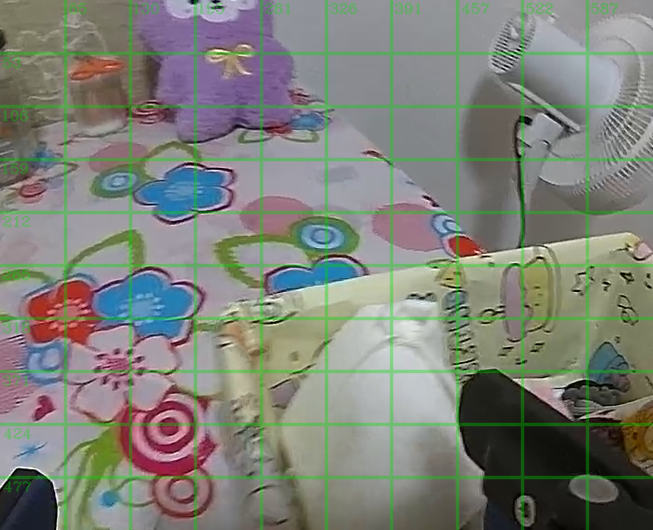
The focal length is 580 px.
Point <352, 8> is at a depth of 0.672 metres.
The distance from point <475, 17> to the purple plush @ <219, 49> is 0.419 metres.
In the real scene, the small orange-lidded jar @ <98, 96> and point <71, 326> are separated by 0.296 metres, point to point.
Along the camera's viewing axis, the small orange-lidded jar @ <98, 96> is 0.527 metres out.
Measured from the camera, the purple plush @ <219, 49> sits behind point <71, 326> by 0.180 metres.
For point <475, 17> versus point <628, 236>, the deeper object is point <475, 17>.
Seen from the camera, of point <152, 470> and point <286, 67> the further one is point <286, 67>.
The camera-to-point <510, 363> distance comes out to 0.254 metres.
